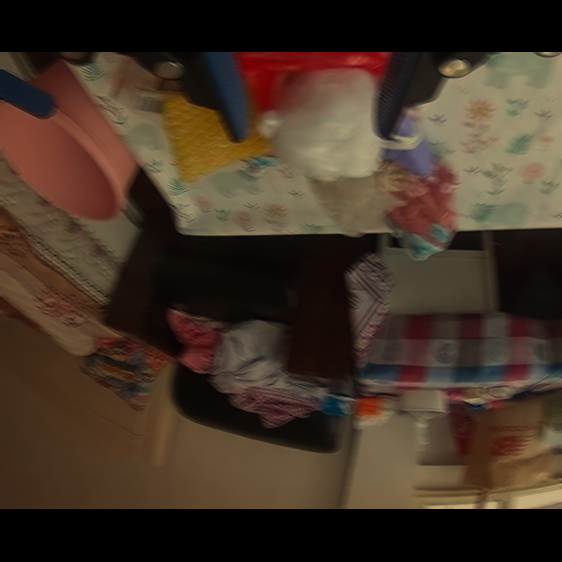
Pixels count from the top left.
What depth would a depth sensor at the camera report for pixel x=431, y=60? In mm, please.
About 63 mm
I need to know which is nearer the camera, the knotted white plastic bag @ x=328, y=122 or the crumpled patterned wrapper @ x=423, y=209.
The knotted white plastic bag
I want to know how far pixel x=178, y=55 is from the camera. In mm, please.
About 66 mm
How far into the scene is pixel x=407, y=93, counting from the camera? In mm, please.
About 78 mm
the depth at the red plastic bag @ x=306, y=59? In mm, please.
About 141 mm
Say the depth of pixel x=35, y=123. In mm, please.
About 357 mm
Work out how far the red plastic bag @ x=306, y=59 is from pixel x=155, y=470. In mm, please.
About 1962 mm
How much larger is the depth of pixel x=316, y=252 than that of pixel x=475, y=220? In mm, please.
About 744 mm
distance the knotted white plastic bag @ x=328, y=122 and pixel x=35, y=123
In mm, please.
About 464 mm
